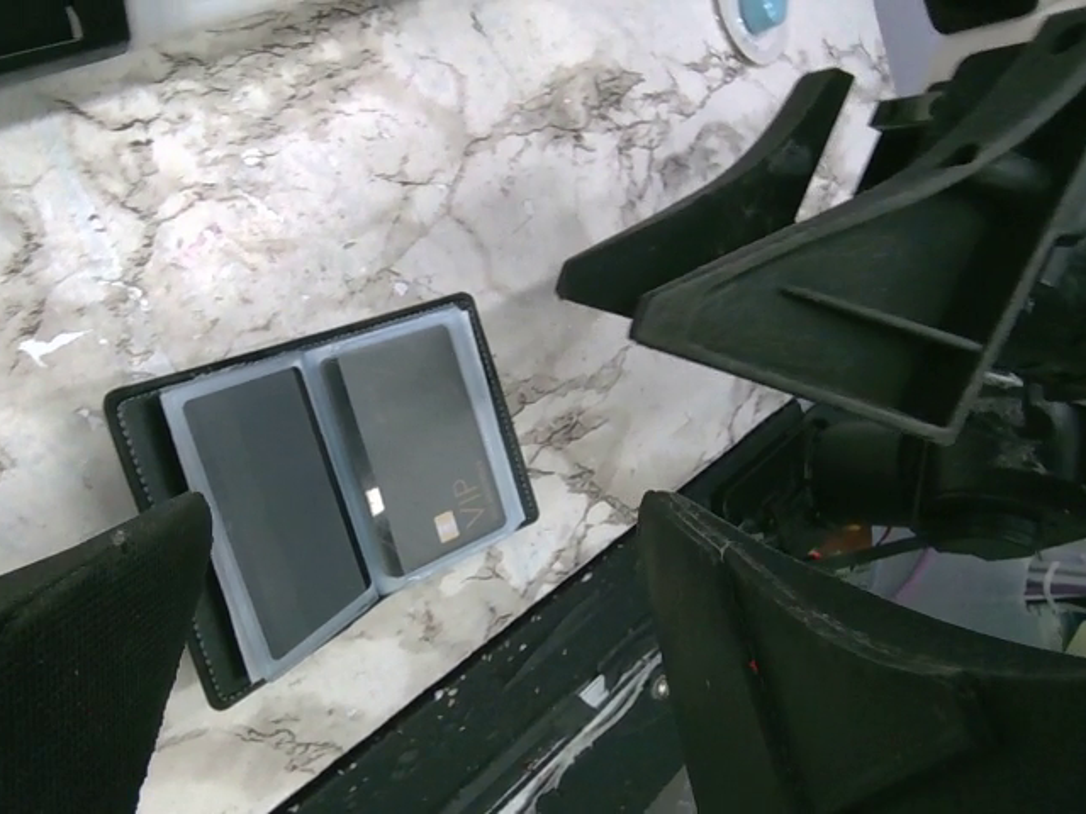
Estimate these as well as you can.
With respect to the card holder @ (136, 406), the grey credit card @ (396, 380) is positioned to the right in the frame.
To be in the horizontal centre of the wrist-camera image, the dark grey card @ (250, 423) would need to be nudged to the right.
